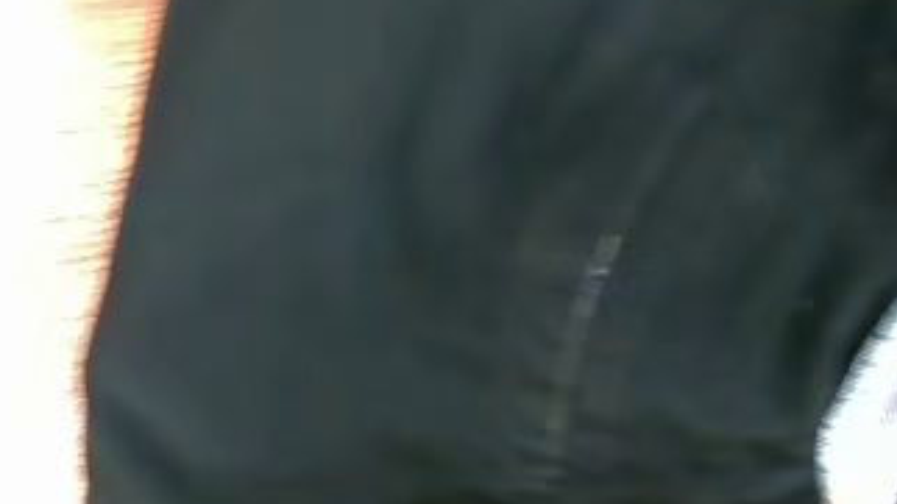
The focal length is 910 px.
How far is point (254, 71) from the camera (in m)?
0.24
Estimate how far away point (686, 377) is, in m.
0.29
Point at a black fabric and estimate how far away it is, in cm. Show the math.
Position in the image: (617, 65)
Edges: (134, 171), (869, 333)
Size in the image = √((869 − 134)² + (333 − 171)²) = 753 px
Real size ≈ 22.9 cm
Depth = focal length × real size / size in the image = 910 × 22.9 / 753 = 27.7 cm
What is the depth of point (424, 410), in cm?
27.0
